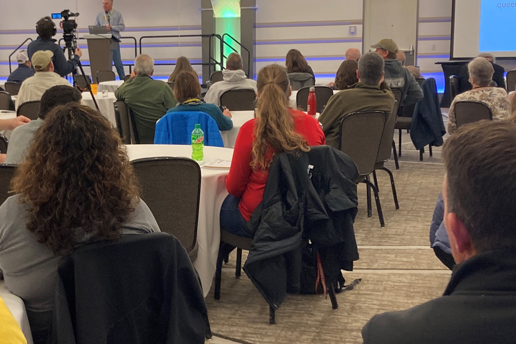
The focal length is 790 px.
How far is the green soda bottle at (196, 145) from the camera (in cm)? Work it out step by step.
Opposite edges: (198, 123), (198, 162)
Physical span ≈ 23.1 cm
Span in pixels = 162 − 123 = 39 px
Distance = focal length × physical span / span in pixels = 790 × 23.1 / 39 = 467.9 cm
